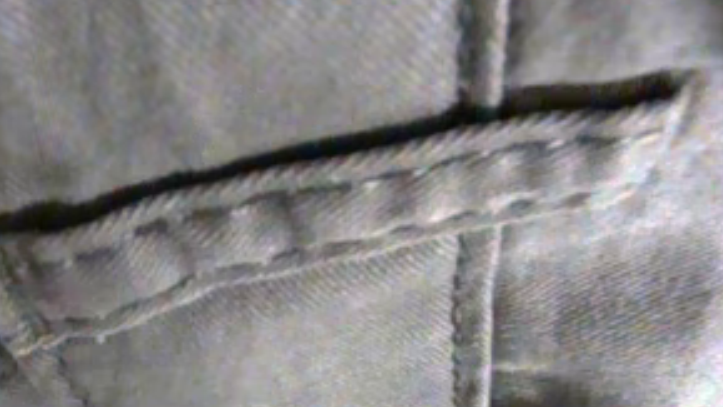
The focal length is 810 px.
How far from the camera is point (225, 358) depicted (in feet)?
0.248

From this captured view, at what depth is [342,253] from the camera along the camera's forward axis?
7.6 centimetres

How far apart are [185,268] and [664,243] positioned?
0.048m

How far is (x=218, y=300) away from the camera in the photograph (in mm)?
75

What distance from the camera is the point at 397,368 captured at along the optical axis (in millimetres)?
84

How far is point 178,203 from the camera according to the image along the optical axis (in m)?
0.071

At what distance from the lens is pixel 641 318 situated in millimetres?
89

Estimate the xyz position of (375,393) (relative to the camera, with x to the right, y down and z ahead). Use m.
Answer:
(0.001, 0.020, 0.084)

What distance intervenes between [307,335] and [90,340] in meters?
0.021

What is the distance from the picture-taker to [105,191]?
0.069 meters

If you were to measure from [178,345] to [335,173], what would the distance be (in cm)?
2.1

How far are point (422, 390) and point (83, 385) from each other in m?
0.035

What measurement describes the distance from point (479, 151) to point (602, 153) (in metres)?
0.011

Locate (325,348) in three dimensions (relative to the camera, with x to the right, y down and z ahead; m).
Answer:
(-0.004, 0.014, 0.079)

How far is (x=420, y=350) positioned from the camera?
0.084 metres

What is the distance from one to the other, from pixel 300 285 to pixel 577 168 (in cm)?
2.7

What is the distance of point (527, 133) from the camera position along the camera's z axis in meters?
0.077

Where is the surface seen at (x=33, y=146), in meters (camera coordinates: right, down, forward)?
(-0.028, -0.005, 0.066)
